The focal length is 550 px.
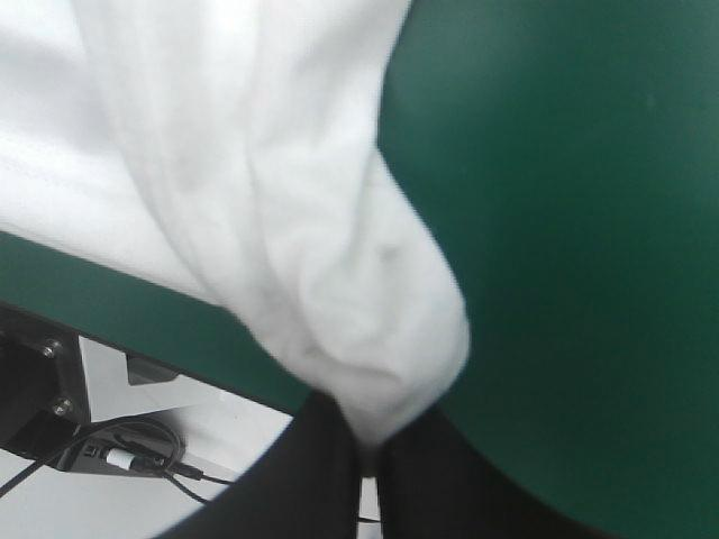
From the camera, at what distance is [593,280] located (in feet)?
0.332

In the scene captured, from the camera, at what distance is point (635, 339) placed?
0.105 meters

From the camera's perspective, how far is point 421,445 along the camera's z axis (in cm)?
8.1

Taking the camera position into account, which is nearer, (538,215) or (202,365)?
(538,215)

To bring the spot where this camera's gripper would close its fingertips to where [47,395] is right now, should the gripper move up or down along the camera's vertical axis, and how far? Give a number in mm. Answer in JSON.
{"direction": "down", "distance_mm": 46}

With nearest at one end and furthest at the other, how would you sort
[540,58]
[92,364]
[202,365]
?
[540,58] → [202,365] → [92,364]

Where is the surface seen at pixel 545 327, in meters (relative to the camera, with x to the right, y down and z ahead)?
(0.037, 0.016, 0.109)

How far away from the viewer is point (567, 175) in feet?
0.306

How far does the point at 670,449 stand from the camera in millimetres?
115

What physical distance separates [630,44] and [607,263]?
0.037 meters

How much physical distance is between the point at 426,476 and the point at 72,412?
28.4 centimetres

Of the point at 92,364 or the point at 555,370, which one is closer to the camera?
the point at 555,370

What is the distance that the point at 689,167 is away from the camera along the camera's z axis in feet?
0.284

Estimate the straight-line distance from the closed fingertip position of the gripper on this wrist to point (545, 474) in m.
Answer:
0.047

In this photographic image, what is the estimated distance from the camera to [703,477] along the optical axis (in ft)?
0.381

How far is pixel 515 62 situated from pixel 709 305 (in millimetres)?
54

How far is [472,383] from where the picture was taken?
12.1cm

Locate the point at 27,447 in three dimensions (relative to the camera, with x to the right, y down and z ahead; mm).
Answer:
(-177, 109, 299)

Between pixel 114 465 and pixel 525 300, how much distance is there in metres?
0.318

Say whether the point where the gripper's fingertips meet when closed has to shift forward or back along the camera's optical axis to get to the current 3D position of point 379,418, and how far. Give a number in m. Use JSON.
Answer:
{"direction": "back", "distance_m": 0.031}

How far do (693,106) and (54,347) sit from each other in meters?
0.286

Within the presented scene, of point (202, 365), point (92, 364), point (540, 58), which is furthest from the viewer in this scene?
point (92, 364)

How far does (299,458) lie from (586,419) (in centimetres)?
6.9

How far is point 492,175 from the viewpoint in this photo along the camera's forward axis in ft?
0.318

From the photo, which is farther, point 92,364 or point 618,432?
point 92,364

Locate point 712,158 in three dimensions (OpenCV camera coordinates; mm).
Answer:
(53, -13, 84)

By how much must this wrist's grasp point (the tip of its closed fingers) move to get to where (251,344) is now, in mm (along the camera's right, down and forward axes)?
(-28, -7, 18)
